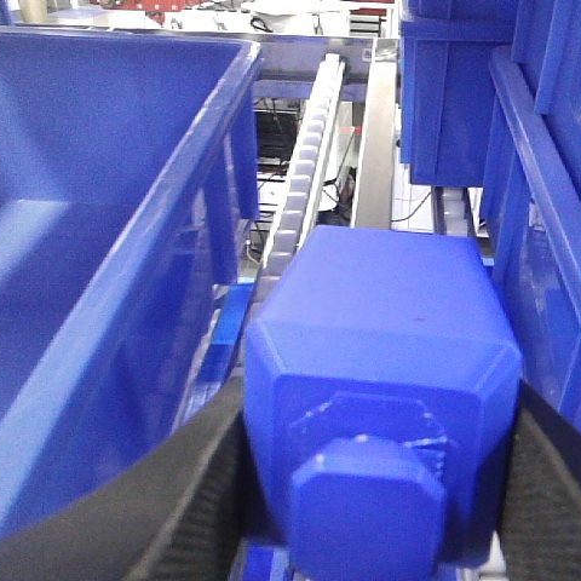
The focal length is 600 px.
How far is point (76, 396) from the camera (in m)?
0.22
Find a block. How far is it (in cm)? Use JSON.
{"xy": [379, 328], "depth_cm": 9.8}
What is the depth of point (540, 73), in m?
0.45
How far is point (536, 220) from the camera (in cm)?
41.7
